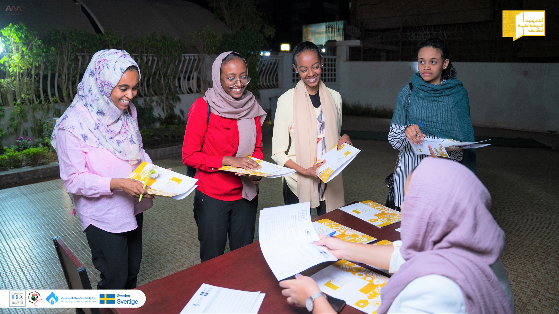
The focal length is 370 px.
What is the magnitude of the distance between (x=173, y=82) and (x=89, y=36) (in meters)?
1.83

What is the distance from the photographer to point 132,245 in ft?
6.00

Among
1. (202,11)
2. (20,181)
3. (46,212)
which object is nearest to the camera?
(46,212)

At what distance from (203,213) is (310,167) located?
2.10ft

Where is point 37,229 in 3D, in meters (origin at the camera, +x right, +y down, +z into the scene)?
(-2.12, 0.63, 3.22)

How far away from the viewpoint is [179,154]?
606 centimetres

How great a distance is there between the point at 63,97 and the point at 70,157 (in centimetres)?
549

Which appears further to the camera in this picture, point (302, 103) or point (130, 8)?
point (130, 8)

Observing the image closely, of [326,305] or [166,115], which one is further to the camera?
[166,115]

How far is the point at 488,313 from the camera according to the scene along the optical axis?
849 millimetres

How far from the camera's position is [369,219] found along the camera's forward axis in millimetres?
1762

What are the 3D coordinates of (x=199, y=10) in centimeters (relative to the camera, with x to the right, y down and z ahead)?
(-239, -436, 1089)

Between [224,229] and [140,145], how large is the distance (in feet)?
2.06

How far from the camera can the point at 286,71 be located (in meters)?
10.1

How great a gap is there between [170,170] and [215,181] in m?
0.28

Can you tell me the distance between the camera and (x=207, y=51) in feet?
26.3

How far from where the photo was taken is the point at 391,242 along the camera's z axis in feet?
4.95

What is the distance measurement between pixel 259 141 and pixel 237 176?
0.28 metres

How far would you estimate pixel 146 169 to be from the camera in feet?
5.34

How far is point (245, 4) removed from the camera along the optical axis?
31.4ft

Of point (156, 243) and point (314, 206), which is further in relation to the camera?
point (156, 243)

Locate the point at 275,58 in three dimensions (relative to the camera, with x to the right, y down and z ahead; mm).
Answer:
(-102, -2605, 9703)

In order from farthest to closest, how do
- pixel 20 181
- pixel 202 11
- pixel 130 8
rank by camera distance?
pixel 202 11
pixel 130 8
pixel 20 181
